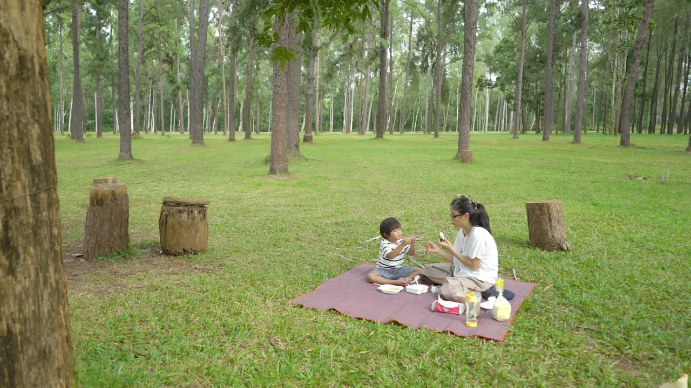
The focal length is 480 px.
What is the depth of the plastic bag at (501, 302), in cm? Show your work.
Opposite edges: (503, 280), (497, 321)
True size ≈ 37.4 cm
Size in pixels = √((503 − 497)² + (321 − 280)²) = 41 px
Depth = focal length × true size ÷ size in pixels = 480 × 37.4 ÷ 41 = 437.9 cm
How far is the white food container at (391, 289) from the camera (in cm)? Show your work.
Opposite edges: (377, 287), (401, 290)
True size ≈ 25.4 cm
Size in pixels = √((401 − 377)² + (290 − 287)²) = 24 px
Depth = focal length × true size ÷ size in pixels = 480 × 25.4 ÷ 24 = 508.0 cm
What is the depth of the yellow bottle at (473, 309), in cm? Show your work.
Opposite edges: (472, 290), (471, 327)
True size ≈ 32.8 cm
Size in pixels = √((472 − 471)² + (327 − 290)²) = 37 px
Depth = focal length × true size ÷ size in pixels = 480 × 32.8 ÷ 37 = 425.5 cm
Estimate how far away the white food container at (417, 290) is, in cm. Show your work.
Opposite edges: (405, 289), (428, 289)
True size ≈ 24.5 cm
Size in pixels = 428 − 405 = 23 px
Depth = focal length × true size ÷ size in pixels = 480 × 24.5 ÷ 23 = 511.3 cm
